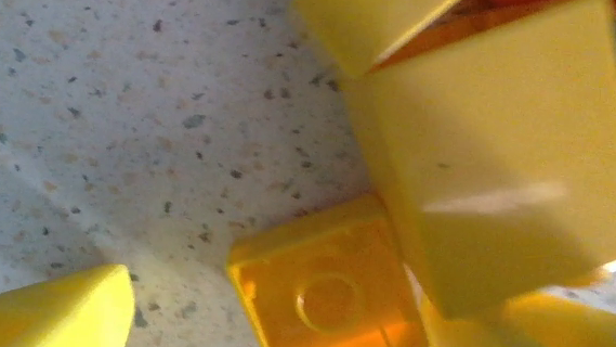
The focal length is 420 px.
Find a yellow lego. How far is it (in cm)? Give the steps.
Position in the image: (320, 282)
Opposite edges: (251, 321), (403, 269)
Size in the image = √((403 - 251)² + (321 - 269)²) = 161 px
Physical size ≈ 3.1 cm
Distance = focal length × physical size / size in the image = 420 × 3.1 / 161 = 8.1 cm
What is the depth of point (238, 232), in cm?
9.2
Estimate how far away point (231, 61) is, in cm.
8.4
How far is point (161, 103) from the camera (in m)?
0.086
